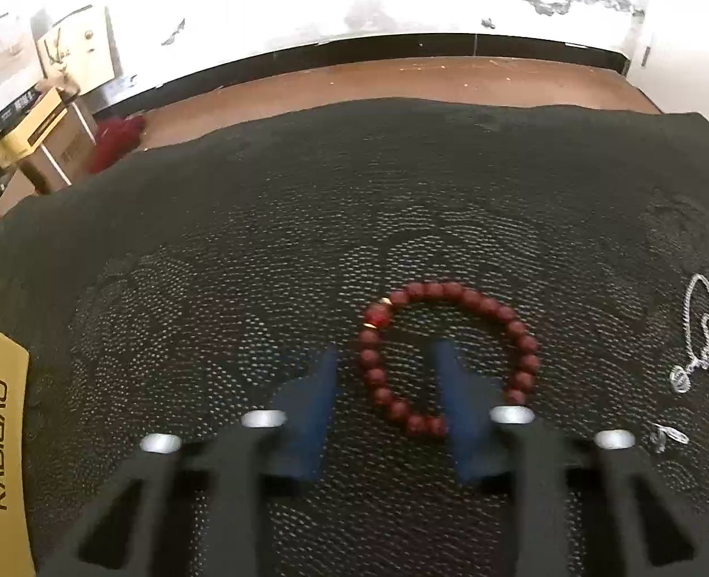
* **viewer distance to pixel (456, 429):** 8.4 cm
* **viewer distance to pixel (306, 386):** 9.8 cm
* **viewer distance to pixel (181, 118):** 111.5 cm
* **viewer distance to pixel (266, 261):** 15.8 cm
* **viewer distance to pixel (586, 370):** 11.5 cm
* **viewer distance to pixel (204, 362):** 13.6 cm
* **pixel (204, 362)–pixel (181, 118) distance:** 134.0 cm
